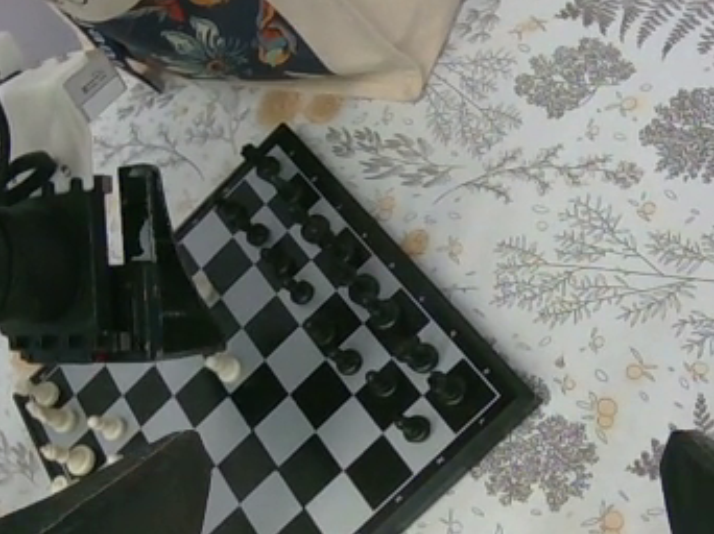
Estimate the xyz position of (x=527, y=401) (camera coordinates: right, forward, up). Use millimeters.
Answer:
(92, 429, -72)

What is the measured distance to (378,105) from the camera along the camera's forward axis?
58.1 cm

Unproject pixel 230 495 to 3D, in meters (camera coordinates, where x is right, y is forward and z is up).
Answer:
(-0.076, 0.493, -0.139)

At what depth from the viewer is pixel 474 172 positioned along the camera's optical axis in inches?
20.54

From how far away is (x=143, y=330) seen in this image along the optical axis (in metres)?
0.415

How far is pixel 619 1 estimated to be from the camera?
1.710ft

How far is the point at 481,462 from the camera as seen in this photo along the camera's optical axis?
1.451 feet

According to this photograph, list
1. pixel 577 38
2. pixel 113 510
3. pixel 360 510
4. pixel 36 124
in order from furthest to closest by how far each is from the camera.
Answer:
pixel 577 38, pixel 360 510, pixel 36 124, pixel 113 510

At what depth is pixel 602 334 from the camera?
0.438 m

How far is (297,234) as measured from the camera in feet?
1.795

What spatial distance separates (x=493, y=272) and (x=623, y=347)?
0.305 ft

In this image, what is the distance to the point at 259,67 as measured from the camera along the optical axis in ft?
1.893

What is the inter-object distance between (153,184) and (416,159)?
0.187 meters

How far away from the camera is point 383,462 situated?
45.3cm

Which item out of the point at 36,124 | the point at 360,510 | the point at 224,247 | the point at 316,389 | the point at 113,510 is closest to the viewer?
the point at 113,510

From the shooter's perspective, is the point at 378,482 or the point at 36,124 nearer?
the point at 36,124

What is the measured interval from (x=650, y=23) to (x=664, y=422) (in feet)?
0.823

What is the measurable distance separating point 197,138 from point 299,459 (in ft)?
0.949

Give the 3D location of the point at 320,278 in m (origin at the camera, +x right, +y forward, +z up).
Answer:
(-0.022, 0.524, -0.008)

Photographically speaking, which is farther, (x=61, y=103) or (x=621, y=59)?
(x=621, y=59)

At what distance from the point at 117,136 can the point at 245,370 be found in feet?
0.906

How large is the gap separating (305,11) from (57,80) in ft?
0.554

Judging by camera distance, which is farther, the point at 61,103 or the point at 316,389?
the point at 316,389
